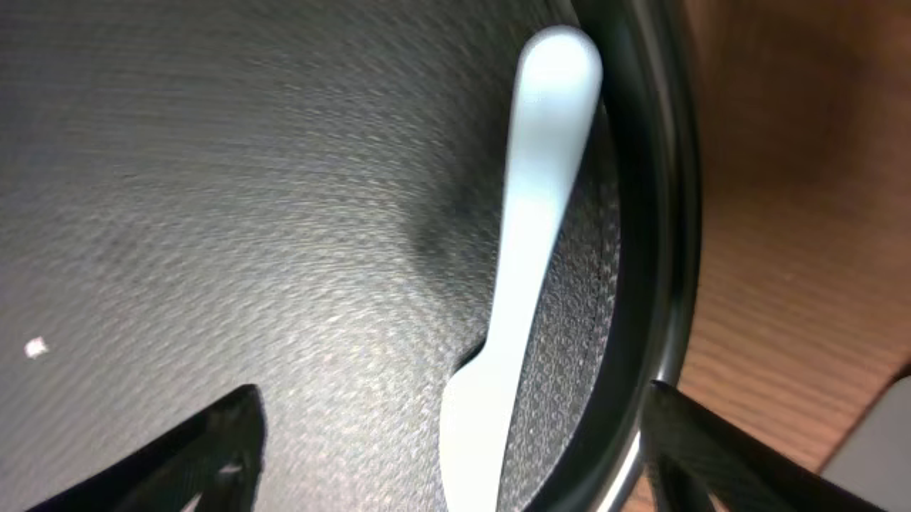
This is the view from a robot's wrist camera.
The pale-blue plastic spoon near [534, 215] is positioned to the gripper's right.
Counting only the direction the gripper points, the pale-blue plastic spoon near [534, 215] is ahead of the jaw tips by 63 mm.
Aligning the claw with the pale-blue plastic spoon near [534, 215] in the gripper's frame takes 25 mm right and 23 mm up.
